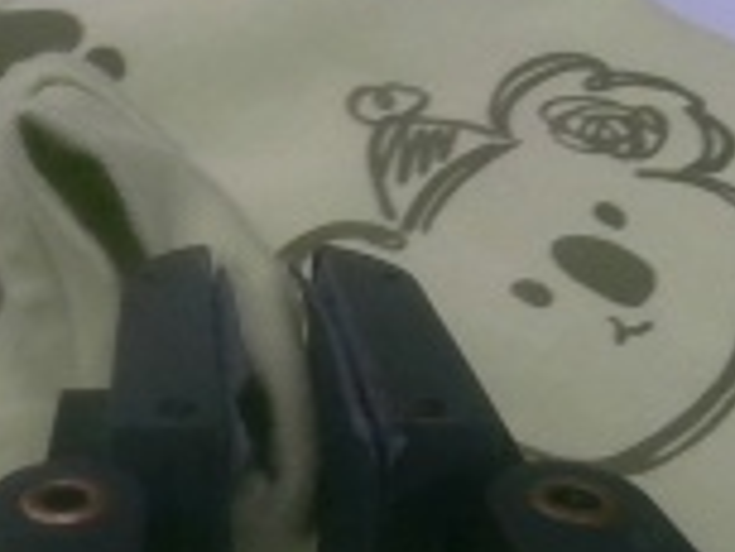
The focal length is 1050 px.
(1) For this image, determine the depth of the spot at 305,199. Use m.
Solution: 0.165
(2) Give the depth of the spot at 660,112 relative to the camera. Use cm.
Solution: 19.3
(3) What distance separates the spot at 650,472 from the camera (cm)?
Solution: 14.6
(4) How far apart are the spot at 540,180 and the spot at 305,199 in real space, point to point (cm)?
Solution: 4.0
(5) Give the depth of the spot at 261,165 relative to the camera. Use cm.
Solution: 16.7
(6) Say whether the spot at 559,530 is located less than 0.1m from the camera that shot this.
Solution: Yes.
